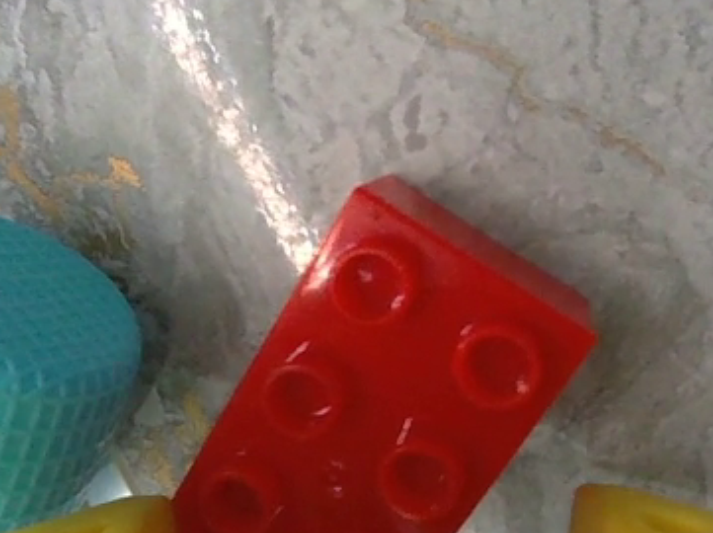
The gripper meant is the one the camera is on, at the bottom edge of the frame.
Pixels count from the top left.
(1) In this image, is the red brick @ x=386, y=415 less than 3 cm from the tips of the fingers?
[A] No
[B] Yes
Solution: B
